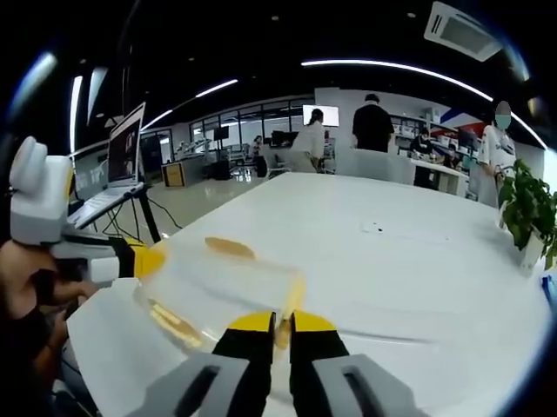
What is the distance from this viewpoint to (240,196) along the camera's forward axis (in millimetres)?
696

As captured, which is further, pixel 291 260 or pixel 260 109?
pixel 260 109

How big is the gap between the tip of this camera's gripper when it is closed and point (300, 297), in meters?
0.132

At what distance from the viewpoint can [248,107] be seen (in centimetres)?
506.3

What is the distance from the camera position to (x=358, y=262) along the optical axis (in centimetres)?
30.4

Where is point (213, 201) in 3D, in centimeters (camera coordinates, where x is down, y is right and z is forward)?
(-39.0, -117.8, 309.2)

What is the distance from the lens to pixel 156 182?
4.949 metres

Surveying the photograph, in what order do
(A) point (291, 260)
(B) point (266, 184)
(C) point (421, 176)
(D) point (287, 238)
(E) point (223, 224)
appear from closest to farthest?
(A) point (291, 260) → (D) point (287, 238) → (E) point (223, 224) → (B) point (266, 184) → (C) point (421, 176)

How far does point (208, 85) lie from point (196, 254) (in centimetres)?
487.1

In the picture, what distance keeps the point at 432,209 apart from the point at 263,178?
13.681 ft

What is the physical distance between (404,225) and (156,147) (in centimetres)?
670.7

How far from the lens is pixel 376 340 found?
6.55 inches

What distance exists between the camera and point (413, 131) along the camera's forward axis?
10.848ft

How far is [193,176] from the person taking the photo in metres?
4.491

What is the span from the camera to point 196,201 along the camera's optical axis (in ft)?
10.468

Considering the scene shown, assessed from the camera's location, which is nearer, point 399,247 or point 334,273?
point 334,273

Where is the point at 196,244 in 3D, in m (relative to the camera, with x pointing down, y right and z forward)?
(0.050, -0.195, 0.395)

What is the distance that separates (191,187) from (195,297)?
4.675 metres

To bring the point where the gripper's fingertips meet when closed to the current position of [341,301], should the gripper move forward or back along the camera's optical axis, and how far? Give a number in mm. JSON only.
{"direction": "forward", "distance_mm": 104}

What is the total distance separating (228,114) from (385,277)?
6503mm

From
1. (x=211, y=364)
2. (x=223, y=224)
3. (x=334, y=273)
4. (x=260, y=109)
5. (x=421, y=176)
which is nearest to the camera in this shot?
(x=211, y=364)

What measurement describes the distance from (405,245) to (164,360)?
47.3 centimetres

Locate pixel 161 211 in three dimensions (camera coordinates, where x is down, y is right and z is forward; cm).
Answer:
(-21.3, -217.8, 286.1)

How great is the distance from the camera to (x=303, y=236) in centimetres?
40.1

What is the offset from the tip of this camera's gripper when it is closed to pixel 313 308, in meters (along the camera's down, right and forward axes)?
(0.061, 0.034, 0.099)

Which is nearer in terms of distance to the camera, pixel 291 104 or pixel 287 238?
pixel 287 238

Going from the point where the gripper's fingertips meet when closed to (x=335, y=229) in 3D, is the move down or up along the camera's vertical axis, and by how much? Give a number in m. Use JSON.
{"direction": "up", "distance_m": 0.039}
